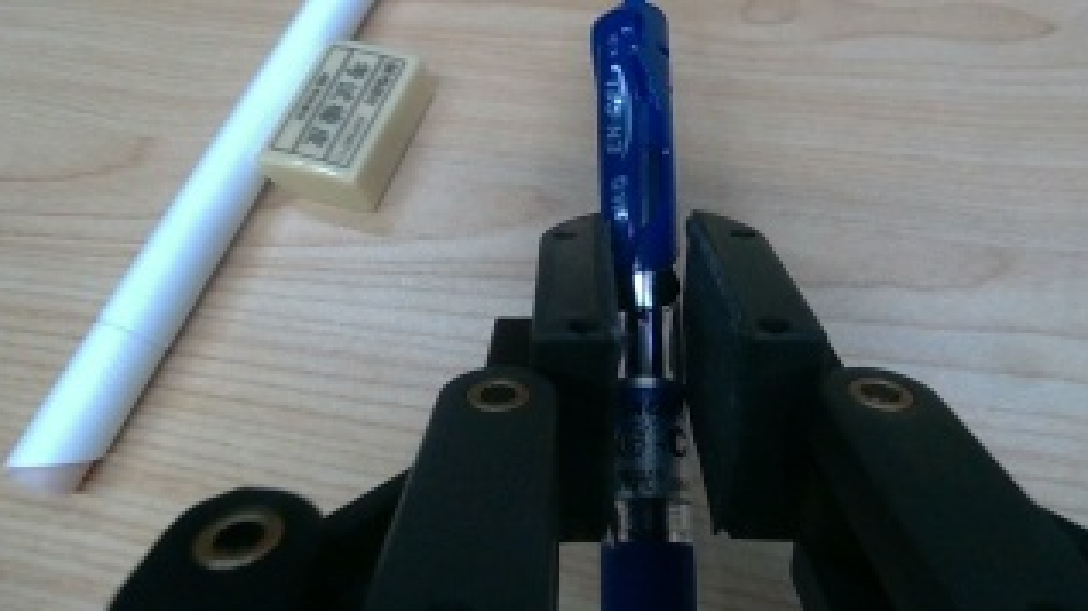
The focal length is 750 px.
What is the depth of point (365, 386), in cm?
13.4
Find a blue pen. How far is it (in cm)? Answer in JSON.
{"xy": [646, 547], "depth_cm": 8.5}
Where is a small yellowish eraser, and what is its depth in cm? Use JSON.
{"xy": [334, 152], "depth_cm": 14.3}
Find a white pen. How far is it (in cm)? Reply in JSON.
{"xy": [111, 369], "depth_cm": 12.9}
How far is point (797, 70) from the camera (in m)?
0.158
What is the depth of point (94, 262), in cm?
15.2
